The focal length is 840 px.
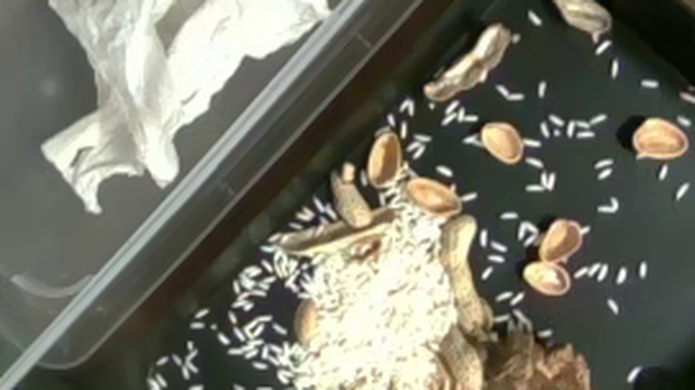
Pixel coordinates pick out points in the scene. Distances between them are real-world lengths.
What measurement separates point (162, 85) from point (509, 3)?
14.2 centimetres

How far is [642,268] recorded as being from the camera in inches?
13.65

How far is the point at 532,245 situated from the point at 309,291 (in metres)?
0.09

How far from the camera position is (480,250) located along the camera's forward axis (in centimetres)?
35.0

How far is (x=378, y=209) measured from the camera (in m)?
0.35

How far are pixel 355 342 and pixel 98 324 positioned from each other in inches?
4.42

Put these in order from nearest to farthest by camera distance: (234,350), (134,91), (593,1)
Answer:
(134,91)
(593,1)
(234,350)

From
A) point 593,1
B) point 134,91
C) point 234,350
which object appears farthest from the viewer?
point 234,350

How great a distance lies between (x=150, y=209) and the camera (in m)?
0.36

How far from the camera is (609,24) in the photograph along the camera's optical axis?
337 mm

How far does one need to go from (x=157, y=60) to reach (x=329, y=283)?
0.12 meters

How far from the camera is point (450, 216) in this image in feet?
1.15

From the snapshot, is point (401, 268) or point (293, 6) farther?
point (401, 268)

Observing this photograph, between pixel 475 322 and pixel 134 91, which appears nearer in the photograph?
pixel 134 91

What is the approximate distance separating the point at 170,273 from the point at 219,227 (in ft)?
0.10

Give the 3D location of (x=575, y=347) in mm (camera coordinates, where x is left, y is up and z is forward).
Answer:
(-87, -59, 351)

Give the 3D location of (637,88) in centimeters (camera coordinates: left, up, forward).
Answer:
(-11.1, 4.2, 34.0)

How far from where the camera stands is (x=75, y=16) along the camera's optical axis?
322 mm

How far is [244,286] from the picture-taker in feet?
1.18

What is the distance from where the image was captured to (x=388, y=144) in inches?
13.71

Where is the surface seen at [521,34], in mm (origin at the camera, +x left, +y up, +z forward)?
(-68, 64, 341)

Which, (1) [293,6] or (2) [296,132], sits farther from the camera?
(2) [296,132]

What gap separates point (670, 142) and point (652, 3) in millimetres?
54
